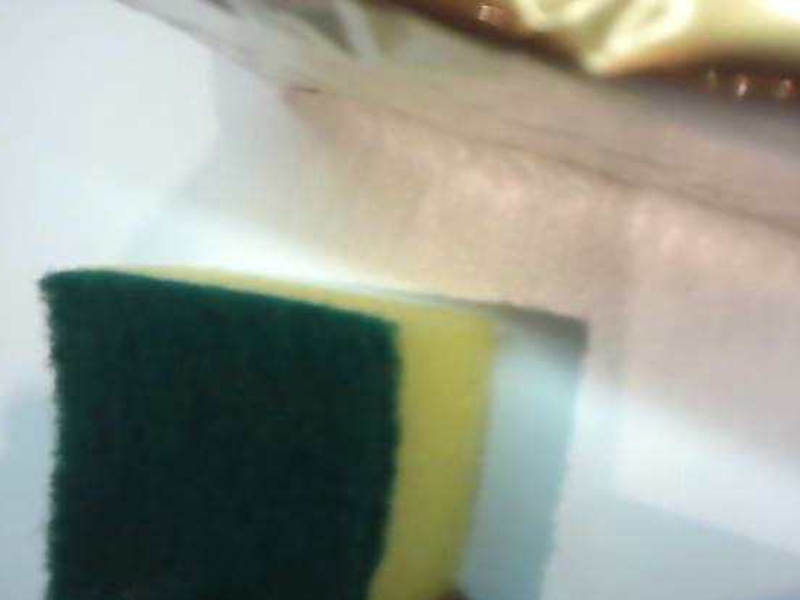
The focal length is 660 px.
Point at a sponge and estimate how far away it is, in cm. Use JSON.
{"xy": [267, 462], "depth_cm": 8.7}
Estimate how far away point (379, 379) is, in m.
0.08
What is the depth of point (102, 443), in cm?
10.3
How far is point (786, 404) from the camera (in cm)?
7.4
